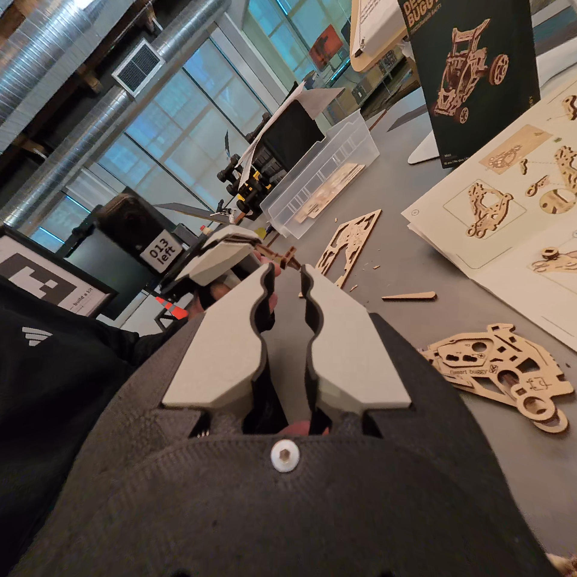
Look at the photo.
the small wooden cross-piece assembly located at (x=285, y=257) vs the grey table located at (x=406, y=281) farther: the grey table
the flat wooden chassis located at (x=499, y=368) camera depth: 14 cm
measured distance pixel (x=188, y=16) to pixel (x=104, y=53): 137 cm
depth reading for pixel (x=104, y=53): 304 cm
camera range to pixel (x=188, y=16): 349 cm
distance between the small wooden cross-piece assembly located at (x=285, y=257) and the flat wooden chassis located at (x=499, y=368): 14 cm
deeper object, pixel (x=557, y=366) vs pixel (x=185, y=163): pixel (x=185, y=163)
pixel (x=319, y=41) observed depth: 428 cm
